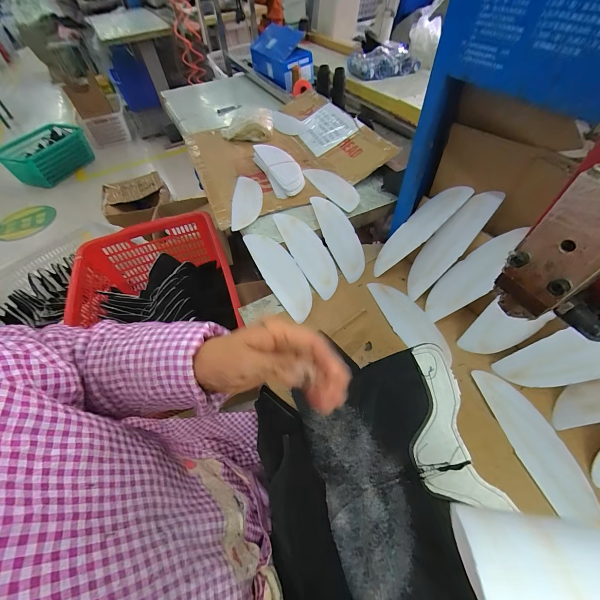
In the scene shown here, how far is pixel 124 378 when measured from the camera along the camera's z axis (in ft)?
0.889

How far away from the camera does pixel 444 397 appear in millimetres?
325

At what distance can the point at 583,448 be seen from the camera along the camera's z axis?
381 millimetres

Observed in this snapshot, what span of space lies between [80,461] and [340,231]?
0.587m

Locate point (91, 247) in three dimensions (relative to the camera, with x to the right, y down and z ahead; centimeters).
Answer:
(-66.9, -16.8, 90.1)

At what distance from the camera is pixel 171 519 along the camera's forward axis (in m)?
0.227

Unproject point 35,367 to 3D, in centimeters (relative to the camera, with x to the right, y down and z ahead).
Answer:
(-22.3, 5.7, 23.7)

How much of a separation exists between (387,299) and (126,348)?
0.445 m

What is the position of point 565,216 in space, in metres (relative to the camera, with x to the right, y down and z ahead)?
(0.127, -0.040, 0.135)

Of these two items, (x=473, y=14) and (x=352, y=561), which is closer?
(x=352, y=561)

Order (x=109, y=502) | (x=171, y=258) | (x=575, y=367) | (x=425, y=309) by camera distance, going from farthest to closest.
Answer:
(x=171, y=258) > (x=425, y=309) > (x=575, y=367) > (x=109, y=502)

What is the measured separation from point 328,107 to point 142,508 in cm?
101.5

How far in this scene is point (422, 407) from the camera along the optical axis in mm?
331

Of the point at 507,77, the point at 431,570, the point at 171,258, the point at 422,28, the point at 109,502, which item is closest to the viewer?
the point at 109,502

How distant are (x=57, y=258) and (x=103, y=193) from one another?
69.3 centimetres

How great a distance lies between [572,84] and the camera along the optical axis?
0.293 m

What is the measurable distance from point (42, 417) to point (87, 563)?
9.4 centimetres

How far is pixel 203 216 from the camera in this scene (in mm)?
947

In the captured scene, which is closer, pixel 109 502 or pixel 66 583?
pixel 66 583

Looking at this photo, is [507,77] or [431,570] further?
[507,77]

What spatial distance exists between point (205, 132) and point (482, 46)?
35.56 inches

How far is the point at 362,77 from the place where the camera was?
0.978 meters

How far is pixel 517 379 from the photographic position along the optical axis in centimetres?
43.2
